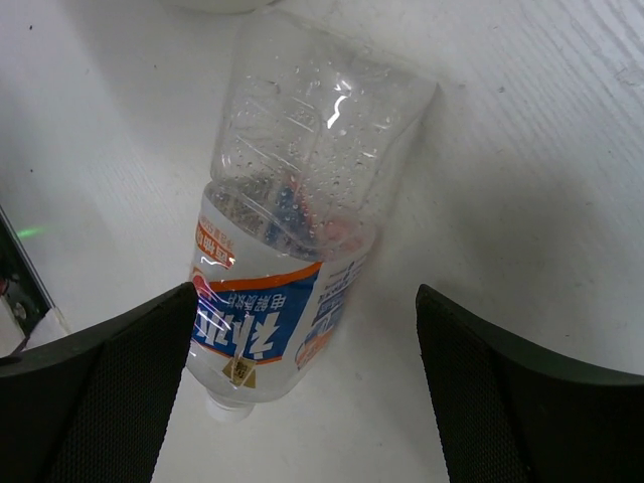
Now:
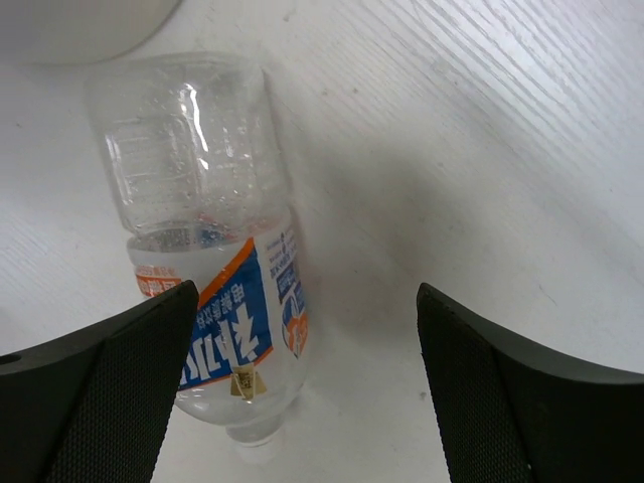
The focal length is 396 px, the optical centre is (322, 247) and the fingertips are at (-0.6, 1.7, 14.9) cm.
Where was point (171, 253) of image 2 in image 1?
[237, 227]
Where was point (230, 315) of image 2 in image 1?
[260, 315]
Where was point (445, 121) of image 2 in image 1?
[613, 149]
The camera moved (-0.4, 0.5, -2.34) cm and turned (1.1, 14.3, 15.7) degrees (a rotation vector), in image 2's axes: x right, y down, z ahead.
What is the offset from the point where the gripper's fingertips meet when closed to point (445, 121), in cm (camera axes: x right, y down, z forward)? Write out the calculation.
Match in image 1: (613, 149)
Lens distortion: small
With the camera's turn undone = (613, 149) rotated by (-1.1, -14.3, -15.7) degrees = (452, 115)
Shift in x = 452 − 445 = 7 px, too small to triangulate
Depth by eye ≈ 17.1 cm
Right of the camera = (x − centre x) × depth ÷ focal length = (445 − 322) × 17.1 ÷ 396 = 5.3 cm
Down from the camera = (y − centre y) × depth ÷ focal length = (121 − 247) × 17.1 ÷ 396 = -5.4 cm
Offset = (right, down, depth) − fingertips = (5.3, -5.4, 17.1) − (-0.6, 1.7, 14.9) = (5.9, -7.1, 2.2) cm
Between the fingers? no
